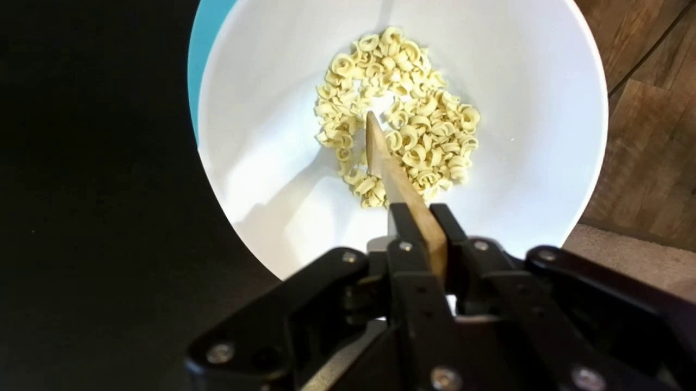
Say whether point <675, 165> sits closer to the lens than point <115, 348> does. Reply YES or NO.
NO
Tell me which of point <522, 297> and point <223, 296> is more distant from the lens.
point <223, 296>
Let me know the depth of point <93, 104>. (Unit: cm)
41.5 centimeters
